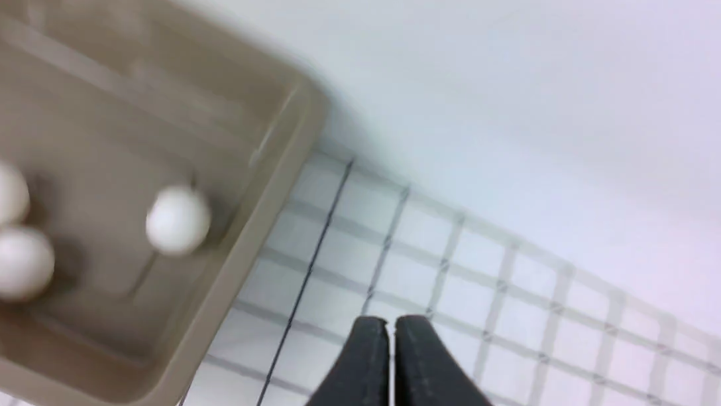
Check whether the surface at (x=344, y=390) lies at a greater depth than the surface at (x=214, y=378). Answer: no
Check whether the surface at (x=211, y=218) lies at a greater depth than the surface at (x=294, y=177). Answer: yes
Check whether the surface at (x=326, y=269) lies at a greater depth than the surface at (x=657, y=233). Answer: yes
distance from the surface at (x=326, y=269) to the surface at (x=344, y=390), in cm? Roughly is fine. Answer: 33
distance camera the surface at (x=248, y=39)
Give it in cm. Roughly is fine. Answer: 35
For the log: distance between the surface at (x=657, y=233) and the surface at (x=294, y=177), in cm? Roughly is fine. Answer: 22
